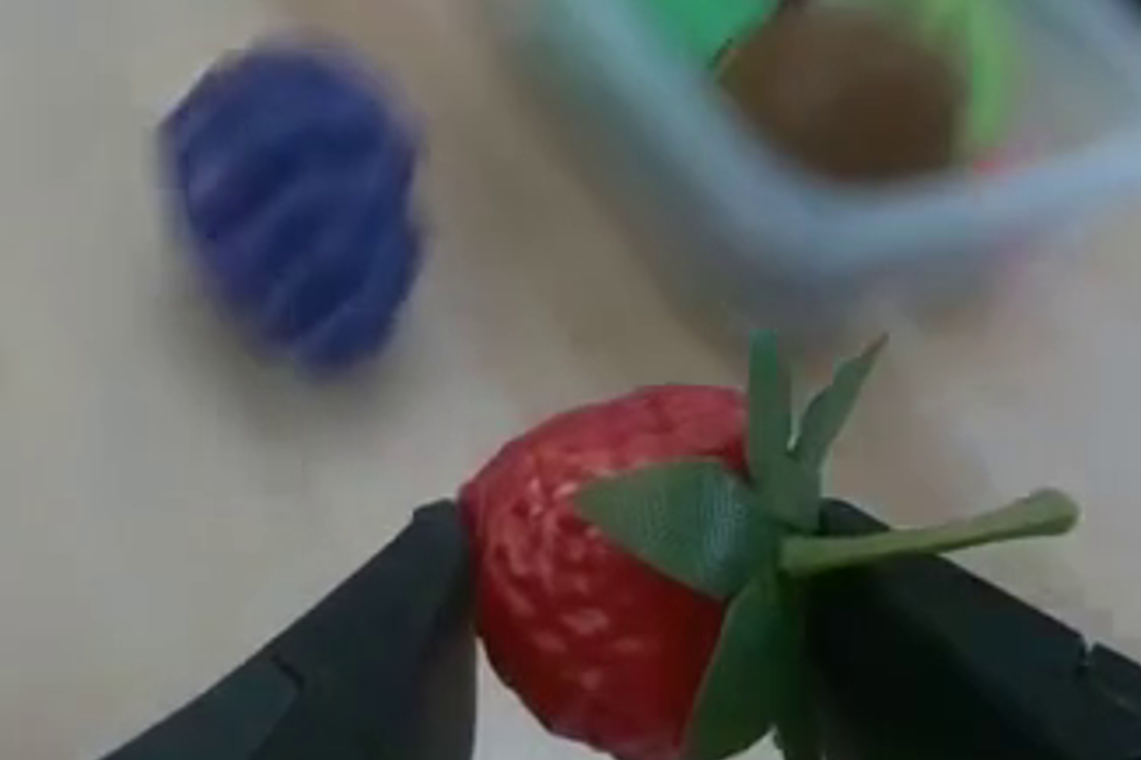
> Moving the strawberry at pixel (645,506) only sideways to close the gap with the round brown toy fruit at pixel (848,96), does it go left or right? Return JSON.
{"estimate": "right"}
> If this photo were rotated a full 360 degrees, would the purple fruit at pixel (288,145) end up to the right or left of the round brown toy fruit at pixel (848,96)? Return JSON.
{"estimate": "left"}
> The gripper is over the strawberry at pixel (645,506) and must go to the purple fruit at pixel (288,145). Which way across the image should it move, right or left? Return JSON.
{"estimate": "left"}
> Sorting items by how far they are from the camera, closest first, does the strawberry at pixel (645,506) come after the purple fruit at pixel (288,145)? Return JSON.
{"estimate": "no"}
> A laser rangefinder at the camera fires one pulse that strikes both the round brown toy fruit at pixel (848,96) and the strawberry at pixel (645,506). Does the reflection off the round brown toy fruit at pixel (848,96) come back later? Return JSON.
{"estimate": "yes"}
